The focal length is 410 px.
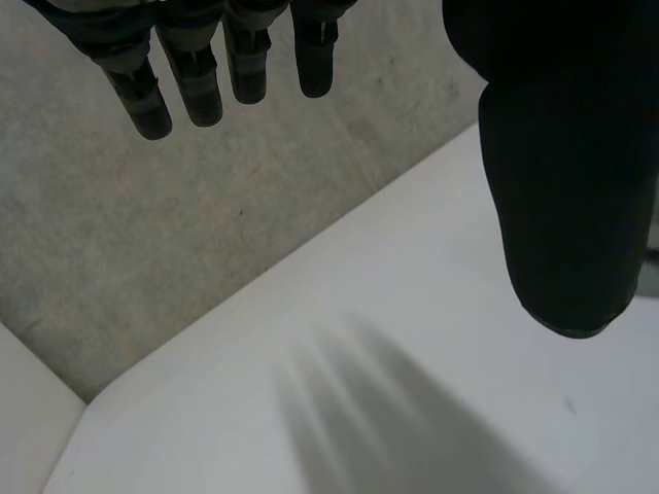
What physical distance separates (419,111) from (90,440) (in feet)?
2.213

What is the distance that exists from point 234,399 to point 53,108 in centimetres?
47.0

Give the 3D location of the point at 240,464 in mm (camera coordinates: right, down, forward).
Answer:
(-63, 149, 279)

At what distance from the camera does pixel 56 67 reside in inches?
20.94

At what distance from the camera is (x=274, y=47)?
0.607 metres

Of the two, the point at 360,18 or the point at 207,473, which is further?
the point at 360,18

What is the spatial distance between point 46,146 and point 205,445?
0.469m

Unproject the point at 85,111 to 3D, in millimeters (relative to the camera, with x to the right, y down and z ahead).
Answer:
(-336, -191, 550)

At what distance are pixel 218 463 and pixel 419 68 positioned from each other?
0.648m

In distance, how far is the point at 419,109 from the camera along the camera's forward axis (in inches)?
27.34

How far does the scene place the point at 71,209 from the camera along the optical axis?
1.858 ft

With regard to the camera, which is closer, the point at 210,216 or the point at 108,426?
the point at 108,426

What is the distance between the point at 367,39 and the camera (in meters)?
0.646

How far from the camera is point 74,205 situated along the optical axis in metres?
0.567

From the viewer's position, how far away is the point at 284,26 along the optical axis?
60.5cm

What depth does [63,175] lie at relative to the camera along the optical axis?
55.6cm

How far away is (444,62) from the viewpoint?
0.692 meters

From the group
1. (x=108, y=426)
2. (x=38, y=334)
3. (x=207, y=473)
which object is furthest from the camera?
(x=38, y=334)

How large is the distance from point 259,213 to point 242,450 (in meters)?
0.411

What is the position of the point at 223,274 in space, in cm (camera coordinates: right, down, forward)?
(-17.0, 3.8, 64.5)

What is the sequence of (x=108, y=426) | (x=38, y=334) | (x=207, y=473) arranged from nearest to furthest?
1. (x=207, y=473)
2. (x=108, y=426)
3. (x=38, y=334)

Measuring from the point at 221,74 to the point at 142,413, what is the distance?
466 mm

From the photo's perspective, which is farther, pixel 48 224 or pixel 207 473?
pixel 48 224
